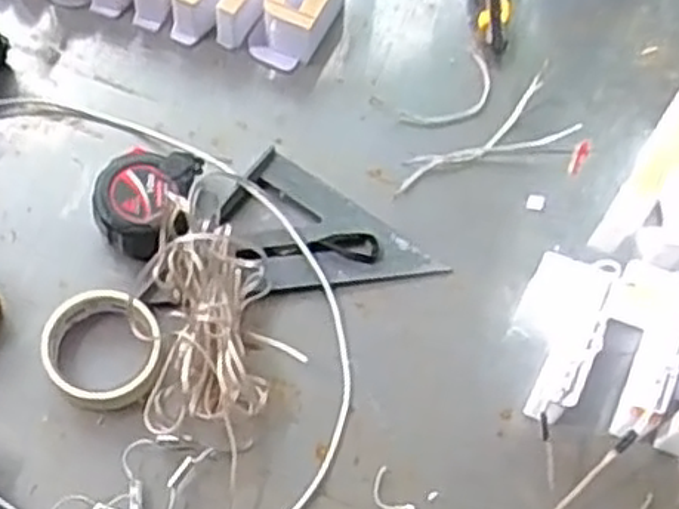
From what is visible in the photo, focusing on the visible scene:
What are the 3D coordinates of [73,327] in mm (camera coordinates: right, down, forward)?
(-211, 59, 700)

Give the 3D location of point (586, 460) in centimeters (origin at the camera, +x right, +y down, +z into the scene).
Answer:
(17.8, 15.5, 68.3)

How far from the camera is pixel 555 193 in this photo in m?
0.80

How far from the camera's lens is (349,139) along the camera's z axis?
810mm

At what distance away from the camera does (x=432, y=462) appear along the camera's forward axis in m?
0.67

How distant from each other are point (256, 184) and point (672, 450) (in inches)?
14.87

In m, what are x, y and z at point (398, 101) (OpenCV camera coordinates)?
(0.047, -0.128, 0.834)

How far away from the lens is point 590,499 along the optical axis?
0.66 metres

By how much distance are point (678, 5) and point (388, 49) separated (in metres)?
0.27

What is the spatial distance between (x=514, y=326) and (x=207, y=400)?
245mm

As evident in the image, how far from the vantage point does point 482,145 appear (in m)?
0.82

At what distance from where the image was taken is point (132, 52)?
87.3 cm

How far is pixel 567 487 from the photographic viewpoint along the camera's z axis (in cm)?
66.2

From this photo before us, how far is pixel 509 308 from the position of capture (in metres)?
0.74

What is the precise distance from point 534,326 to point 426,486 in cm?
15.5

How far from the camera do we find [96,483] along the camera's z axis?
2.096ft
